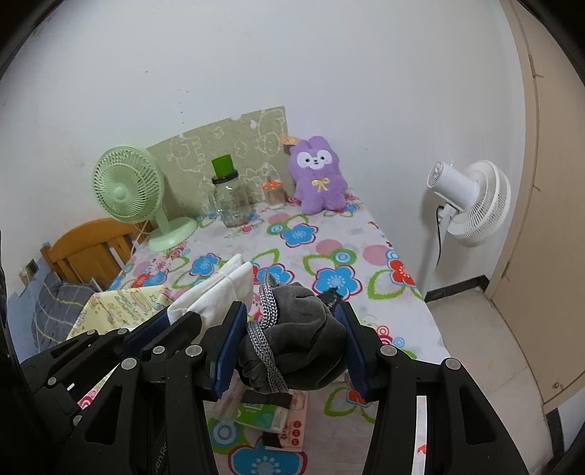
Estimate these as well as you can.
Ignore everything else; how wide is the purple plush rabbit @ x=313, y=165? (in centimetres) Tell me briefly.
The purple plush rabbit @ x=313, y=165 has a width of 11.8 cm.
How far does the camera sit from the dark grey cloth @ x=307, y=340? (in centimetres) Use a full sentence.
Looking through the camera, the dark grey cloth @ x=307, y=340 is about 9.7 cm away.
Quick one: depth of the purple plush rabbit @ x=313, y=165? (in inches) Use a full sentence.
The camera sees the purple plush rabbit @ x=313, y=165 at a depth of 21.3 in.
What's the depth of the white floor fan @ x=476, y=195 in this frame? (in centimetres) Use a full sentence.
The estimated depth of the white floor fan @ x=476, y=195 from the camera is 47.5 cm.
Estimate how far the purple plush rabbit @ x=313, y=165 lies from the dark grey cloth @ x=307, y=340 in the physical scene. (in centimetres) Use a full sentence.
The Euclidean distance from the dark grey cloth @ x=307, y=340 to the purple plush rabbit @ x=313, y=165 measures 51.5 cm.
